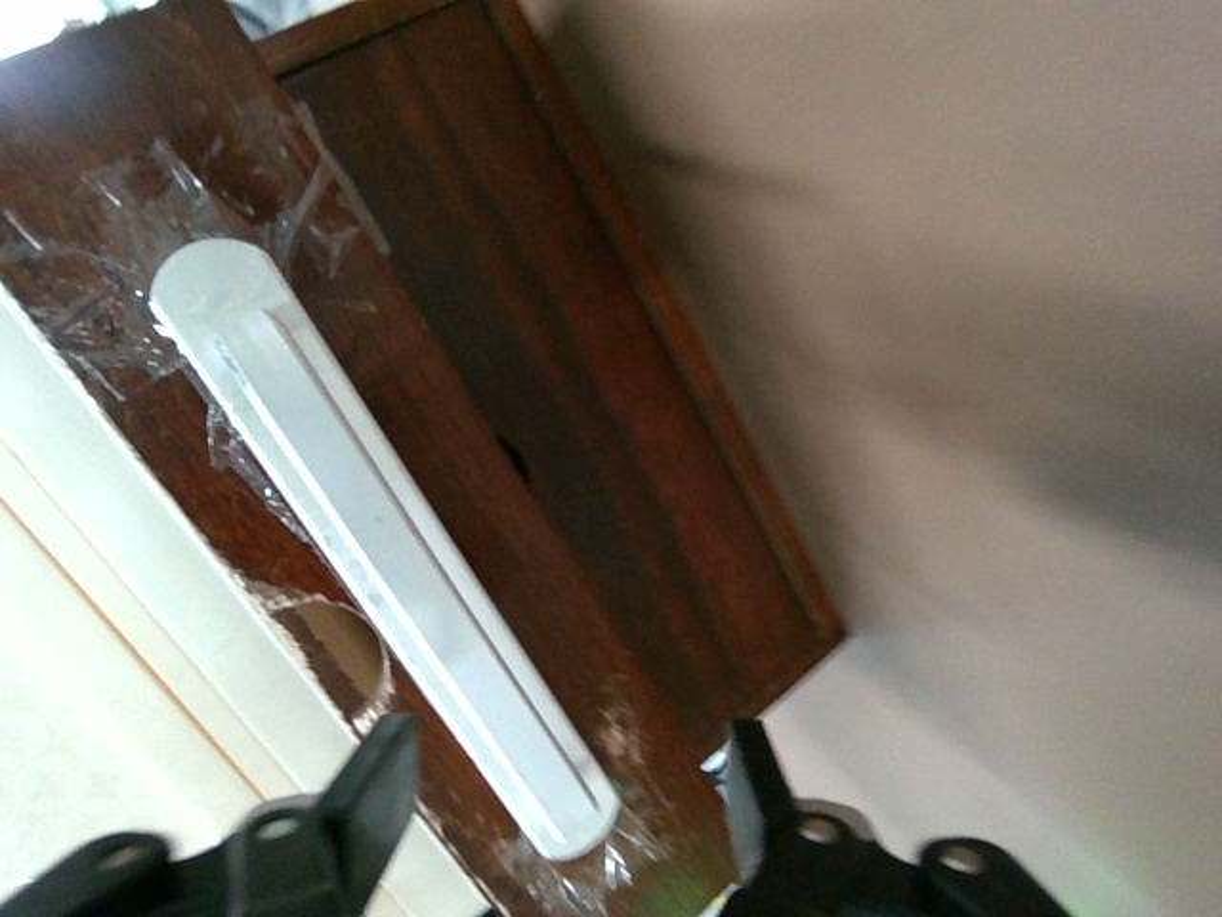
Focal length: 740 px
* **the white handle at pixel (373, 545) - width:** 1.2 inches.
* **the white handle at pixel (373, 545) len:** 8.3 inches.
